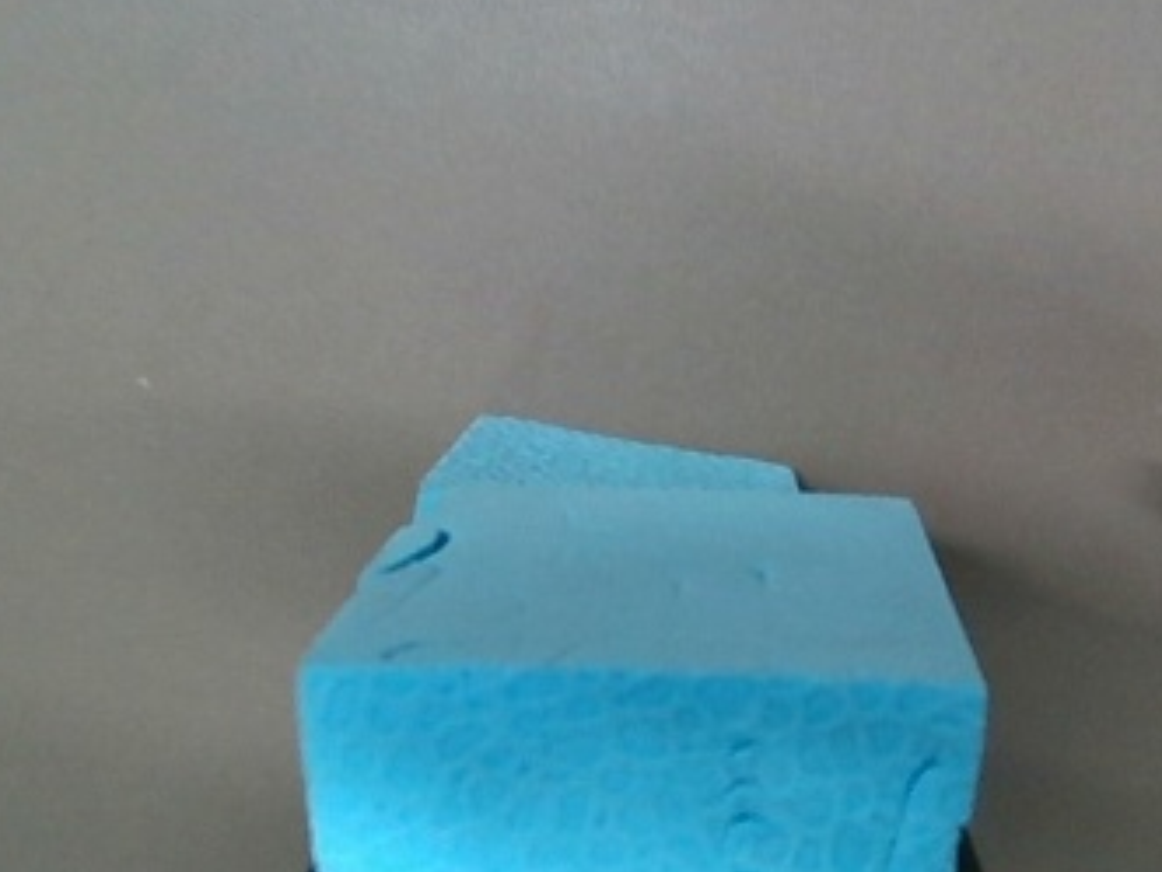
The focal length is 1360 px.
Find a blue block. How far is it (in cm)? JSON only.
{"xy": [645, 740], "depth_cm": 12.9}
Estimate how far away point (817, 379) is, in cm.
25.2
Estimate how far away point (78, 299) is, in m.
0.244
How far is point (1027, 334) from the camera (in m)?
0.253
